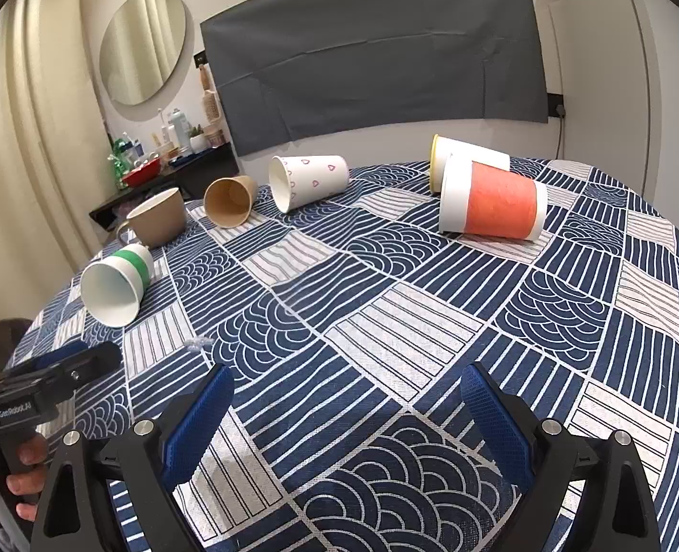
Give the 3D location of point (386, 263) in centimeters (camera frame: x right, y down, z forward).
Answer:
(3.9, -1.1, 24.1)

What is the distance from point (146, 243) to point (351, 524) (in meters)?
0.47

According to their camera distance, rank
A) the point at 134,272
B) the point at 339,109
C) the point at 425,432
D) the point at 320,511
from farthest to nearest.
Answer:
1. the point at 339,109
2. the point at 134,272
3. the point at 425,432
4. the point at 320,511

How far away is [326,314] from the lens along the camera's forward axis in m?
0.20

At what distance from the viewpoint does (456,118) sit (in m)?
0.81

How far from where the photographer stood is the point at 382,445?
12.0 cm

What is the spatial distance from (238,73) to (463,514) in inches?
47.25

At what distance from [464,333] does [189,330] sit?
0.21m

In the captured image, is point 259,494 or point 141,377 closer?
point 259,494

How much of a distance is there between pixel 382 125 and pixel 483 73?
1.304 feet

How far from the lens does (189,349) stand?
0.662ft

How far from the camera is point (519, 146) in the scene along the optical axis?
2.623 feet

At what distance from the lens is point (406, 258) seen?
241 millimetres

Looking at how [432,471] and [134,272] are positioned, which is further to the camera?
[134,272]

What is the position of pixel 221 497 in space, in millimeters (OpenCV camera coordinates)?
(-59, 109, 106)

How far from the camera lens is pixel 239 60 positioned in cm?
80.6

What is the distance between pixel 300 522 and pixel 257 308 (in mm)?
162

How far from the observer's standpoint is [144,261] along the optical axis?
0.29m

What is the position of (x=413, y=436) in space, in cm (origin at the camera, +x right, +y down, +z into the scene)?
(3.5, 7.5, 12.1)

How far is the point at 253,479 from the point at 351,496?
1.94 inches

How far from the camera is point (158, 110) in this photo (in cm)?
93.3

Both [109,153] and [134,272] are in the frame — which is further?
[109,153]

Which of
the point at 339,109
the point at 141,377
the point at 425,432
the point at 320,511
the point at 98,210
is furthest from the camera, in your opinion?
the point at 98,210
